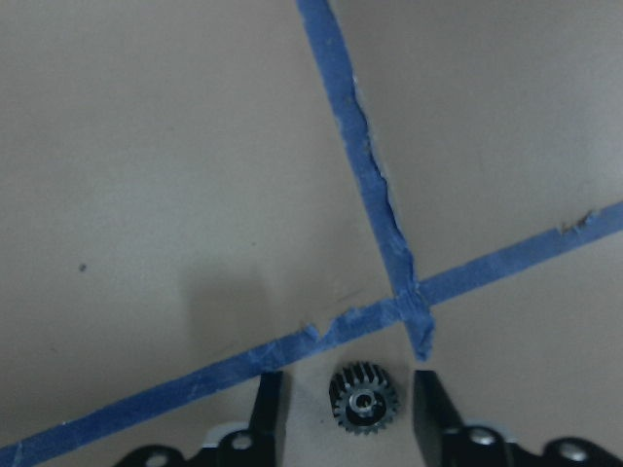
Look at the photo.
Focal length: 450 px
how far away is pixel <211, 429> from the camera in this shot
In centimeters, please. Depth: 15.0cm.
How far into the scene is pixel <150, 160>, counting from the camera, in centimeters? It's roughly 13.4cm from the lens.
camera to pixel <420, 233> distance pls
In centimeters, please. Its depth is about 14.8cm.
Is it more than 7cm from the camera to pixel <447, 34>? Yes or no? Yes
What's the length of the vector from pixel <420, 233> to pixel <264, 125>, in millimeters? Around 61mm, point to point.
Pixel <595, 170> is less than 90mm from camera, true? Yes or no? No
